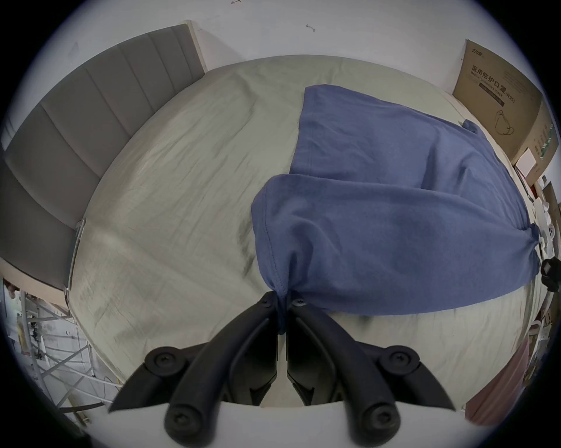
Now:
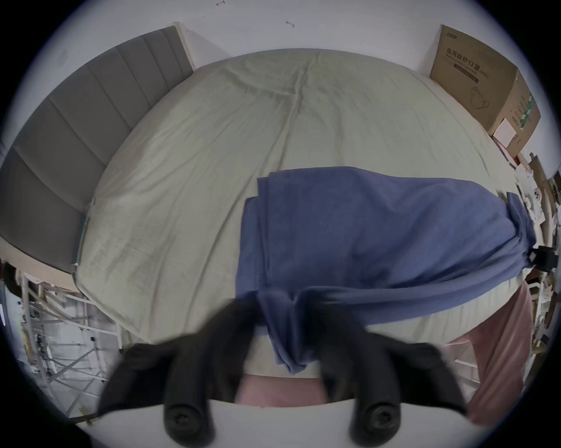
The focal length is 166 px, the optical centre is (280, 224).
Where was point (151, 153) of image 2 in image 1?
[140, 178]
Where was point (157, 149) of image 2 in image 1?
[147, 173]
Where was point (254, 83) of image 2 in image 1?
[266, 93]
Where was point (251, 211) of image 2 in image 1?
hidden
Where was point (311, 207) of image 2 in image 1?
hidden
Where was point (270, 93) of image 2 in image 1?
[285, 107]
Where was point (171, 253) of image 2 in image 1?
[157, 330]
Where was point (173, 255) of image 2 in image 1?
[160, 333]
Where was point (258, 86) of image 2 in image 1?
[271, 97]
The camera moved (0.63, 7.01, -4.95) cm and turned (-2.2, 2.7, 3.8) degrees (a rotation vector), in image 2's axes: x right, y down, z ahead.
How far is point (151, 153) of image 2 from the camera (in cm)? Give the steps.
In image 1: (140, 178)
Lens distortion: too large to triangulate
Depth ≈ 24.1 cm
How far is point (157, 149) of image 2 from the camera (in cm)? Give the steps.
In image 1: (147, 173)
Lens distortion: too large to triangulate
Depth ≈ 24.3 cm
